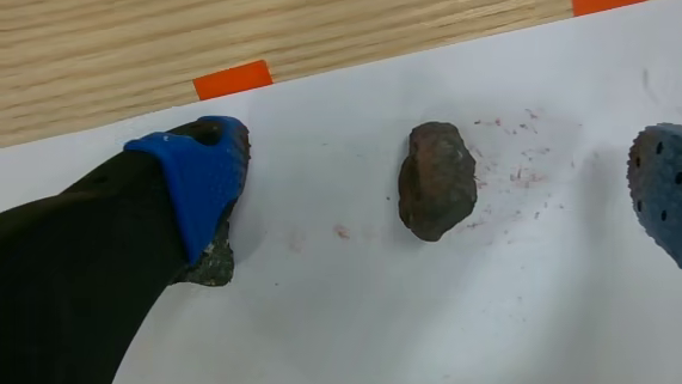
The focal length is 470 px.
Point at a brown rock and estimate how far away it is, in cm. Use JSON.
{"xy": [437, 178], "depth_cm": 11.1}
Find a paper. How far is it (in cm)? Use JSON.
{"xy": [538, 317], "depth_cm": 14.1}
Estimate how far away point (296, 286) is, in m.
0.136
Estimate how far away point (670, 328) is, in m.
0.144
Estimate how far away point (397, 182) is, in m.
0.132
